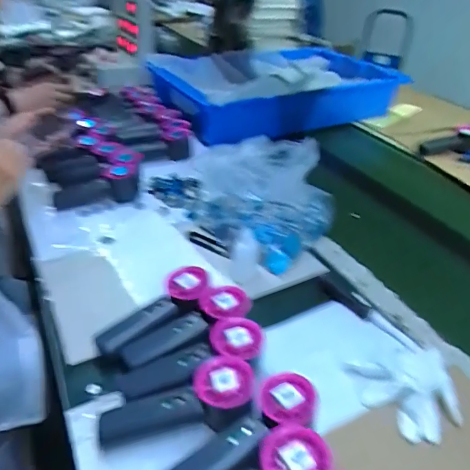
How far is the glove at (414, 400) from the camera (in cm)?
45.8
